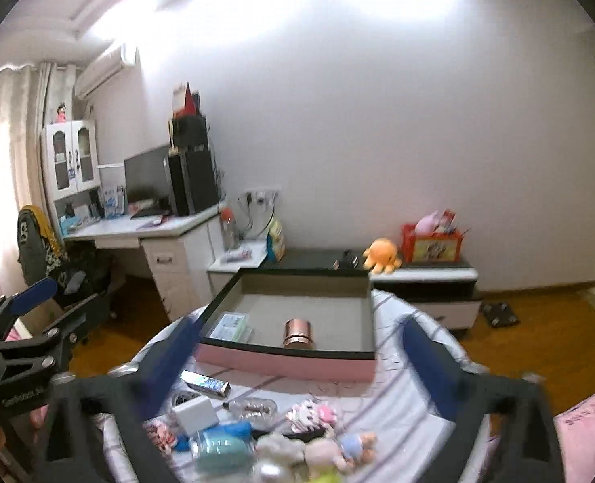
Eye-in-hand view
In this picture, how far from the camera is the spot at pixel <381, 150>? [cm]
126.1 cm
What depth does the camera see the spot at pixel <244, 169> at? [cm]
146.1 cm
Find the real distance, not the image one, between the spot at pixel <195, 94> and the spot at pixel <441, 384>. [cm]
160.2 cm
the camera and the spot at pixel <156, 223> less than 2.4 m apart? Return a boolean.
True
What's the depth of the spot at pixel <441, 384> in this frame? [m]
0.066 m
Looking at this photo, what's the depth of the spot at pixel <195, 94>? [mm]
1199 mm
